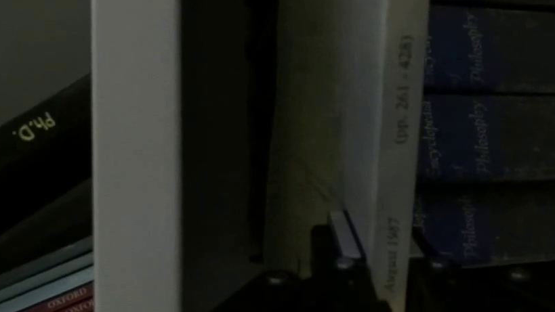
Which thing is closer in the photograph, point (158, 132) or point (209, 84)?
point (158, 132)

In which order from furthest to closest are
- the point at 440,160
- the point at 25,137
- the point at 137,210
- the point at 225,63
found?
1. the point at 225,63
2. the point at 440,160
3. the point at 25,137
4. the point at 137,210

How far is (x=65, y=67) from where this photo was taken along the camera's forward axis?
41.8 cm

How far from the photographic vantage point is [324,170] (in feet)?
0.619

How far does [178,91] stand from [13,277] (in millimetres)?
171

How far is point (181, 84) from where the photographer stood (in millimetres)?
150

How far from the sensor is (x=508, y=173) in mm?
248

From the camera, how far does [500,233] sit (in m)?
0.253

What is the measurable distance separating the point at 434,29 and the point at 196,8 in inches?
10.15

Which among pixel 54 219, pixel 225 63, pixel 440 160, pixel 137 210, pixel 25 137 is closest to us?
pixel 137 210

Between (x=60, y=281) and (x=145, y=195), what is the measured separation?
131 mm

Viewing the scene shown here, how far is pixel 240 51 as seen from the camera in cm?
44.9

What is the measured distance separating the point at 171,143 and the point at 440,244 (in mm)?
157

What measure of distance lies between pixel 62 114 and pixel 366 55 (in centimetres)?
13.3

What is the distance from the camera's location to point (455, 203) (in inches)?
9.95

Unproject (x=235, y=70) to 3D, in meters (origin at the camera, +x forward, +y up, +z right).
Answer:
(0.444, 0.075, -0.037)

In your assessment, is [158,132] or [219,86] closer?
[158,132]

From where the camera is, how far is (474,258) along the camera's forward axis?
248 millimetres

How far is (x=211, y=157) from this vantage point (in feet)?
1.404

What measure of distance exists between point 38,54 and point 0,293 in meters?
0.236

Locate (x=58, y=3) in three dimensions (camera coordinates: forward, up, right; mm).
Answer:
(426, 127, -183)

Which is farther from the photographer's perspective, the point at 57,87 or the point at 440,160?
the point at 57,87

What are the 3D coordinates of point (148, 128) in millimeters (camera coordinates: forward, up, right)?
(145, 8, -38)
